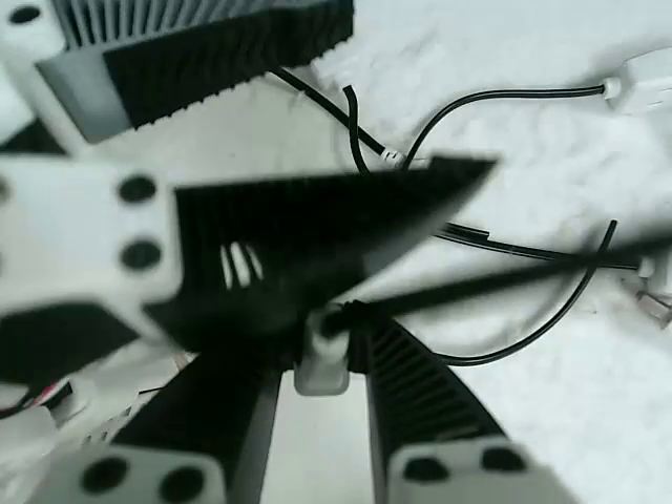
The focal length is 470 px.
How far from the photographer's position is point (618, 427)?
0.233 meters

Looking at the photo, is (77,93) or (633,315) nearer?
(77,93)

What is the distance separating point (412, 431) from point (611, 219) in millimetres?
215

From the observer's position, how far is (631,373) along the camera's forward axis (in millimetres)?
237

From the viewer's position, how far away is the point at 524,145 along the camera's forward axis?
10.38 inches

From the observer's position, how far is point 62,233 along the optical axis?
66mm

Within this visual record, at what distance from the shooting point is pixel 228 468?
0.250 feet

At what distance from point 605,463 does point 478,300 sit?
9.7 centimetres

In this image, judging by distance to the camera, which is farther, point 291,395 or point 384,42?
point 384,42

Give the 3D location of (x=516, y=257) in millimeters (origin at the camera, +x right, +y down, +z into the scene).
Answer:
(90, 3, 252)

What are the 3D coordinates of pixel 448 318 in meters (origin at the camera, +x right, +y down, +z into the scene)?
(0.054, 0.035, 0.249)

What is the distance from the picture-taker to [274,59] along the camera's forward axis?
0.108m

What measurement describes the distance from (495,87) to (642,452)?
204 millimetres

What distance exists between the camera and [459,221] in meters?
0.259

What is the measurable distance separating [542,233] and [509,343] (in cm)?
6.1

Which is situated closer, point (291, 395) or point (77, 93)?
point (77, 93)

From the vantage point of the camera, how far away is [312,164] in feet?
0.890

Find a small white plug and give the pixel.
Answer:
[320,370]
